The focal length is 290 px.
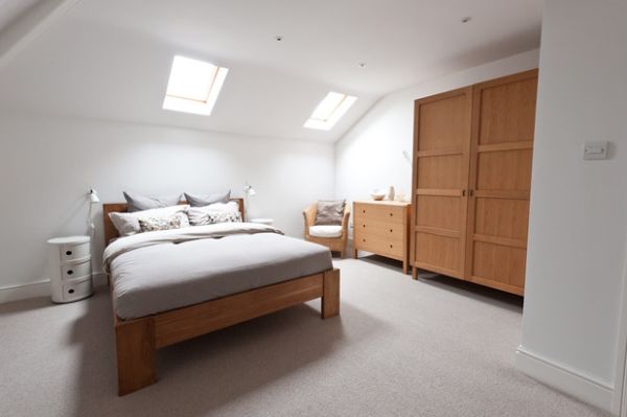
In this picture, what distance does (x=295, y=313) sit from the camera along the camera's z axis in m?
2.54

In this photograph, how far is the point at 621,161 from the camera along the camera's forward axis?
55.0 inches

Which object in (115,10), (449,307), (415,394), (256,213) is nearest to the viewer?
(415,394)

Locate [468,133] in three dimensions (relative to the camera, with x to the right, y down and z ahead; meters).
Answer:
(1.44, -0.70, 2.73)

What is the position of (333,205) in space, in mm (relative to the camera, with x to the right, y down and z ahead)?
(323, -50, 4660)

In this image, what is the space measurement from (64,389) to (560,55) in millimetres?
3229

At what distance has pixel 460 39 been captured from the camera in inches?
107

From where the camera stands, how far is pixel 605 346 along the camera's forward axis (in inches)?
57.7

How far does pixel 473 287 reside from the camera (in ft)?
10.2

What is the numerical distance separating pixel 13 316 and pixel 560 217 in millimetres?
4102

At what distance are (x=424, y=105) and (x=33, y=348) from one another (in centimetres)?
388

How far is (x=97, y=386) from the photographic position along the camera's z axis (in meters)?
1.63

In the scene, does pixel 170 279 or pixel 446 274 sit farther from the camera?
pixel 446 274

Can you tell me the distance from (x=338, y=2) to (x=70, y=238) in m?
3.20

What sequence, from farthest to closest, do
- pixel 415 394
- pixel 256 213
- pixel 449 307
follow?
pixel 256 213
pixel 449 307
pixel 415 394

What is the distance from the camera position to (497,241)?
2574 millimetres

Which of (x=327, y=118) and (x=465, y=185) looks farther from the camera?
(x=327, y=118)

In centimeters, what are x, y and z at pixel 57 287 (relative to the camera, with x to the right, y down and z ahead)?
(-238, 74, 274)

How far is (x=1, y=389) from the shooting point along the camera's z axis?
63.2 inches

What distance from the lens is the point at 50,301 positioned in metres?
2.82

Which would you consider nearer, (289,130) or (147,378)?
(147,378)

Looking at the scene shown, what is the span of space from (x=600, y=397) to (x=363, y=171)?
11.9ft

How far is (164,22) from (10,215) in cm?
238
